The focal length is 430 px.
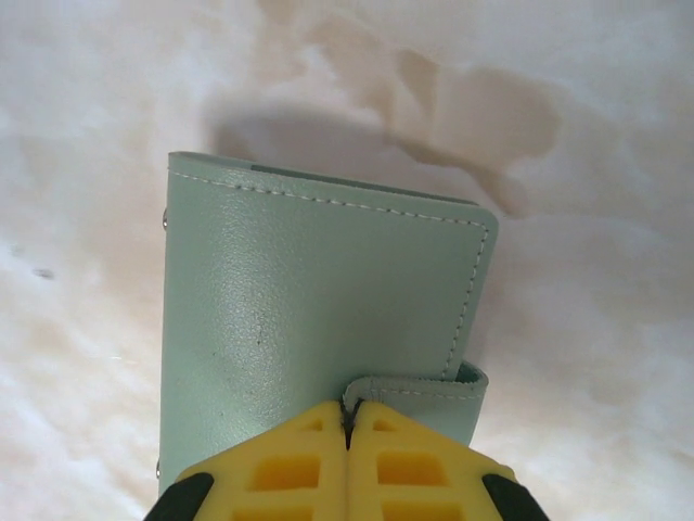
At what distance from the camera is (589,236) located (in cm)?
10.1

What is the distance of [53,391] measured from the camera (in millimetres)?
140

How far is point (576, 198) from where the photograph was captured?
0.099 metres

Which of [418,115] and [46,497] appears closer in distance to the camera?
[418,115]

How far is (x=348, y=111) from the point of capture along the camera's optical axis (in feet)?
0.333

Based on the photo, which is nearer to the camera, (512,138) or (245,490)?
(245,490)

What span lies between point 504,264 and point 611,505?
8.0 cm

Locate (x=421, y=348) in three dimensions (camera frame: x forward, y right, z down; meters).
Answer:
(0.096, 0.017, 0.019)

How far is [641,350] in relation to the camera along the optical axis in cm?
10.7

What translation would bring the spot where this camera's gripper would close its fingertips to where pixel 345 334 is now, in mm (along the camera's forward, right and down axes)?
(0, -1, -20)

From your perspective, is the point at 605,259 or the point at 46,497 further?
the point at 46,497

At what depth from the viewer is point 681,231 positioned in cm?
9.8

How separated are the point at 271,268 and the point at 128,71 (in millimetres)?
65

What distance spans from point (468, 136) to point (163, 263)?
0.088 meters

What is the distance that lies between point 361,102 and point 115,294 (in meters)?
0.090

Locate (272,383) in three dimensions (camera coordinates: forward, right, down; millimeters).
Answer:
(96, -17, 27)

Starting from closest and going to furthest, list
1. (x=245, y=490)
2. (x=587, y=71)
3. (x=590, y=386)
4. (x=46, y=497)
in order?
(x=245, y=490)
(x=587, y=71)
(x=590, y=386)
(x=46, y=497)

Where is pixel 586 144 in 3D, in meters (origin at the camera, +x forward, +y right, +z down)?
(0.096, 0.054, -0.027)

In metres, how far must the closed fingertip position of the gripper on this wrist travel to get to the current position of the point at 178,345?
0.045

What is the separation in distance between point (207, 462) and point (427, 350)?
0.168ft

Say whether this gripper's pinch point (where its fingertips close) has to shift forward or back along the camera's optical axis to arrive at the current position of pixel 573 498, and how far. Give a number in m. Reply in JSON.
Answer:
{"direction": "forward", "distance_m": 0.029}

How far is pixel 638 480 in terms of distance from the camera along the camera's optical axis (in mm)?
118

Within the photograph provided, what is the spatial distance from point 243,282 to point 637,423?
0.359 ft

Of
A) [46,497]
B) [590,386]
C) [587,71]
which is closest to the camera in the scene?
[587,71]

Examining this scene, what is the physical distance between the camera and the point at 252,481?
65 mm

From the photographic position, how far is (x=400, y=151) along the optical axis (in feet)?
0.336

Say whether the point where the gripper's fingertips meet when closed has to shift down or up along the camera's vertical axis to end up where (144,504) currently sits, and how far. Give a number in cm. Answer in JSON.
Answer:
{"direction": "down", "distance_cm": 4.9}
